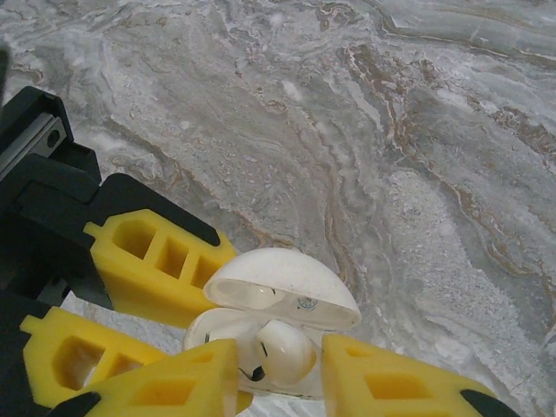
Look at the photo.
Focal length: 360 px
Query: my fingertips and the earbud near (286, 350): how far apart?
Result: Around 0.1 in.
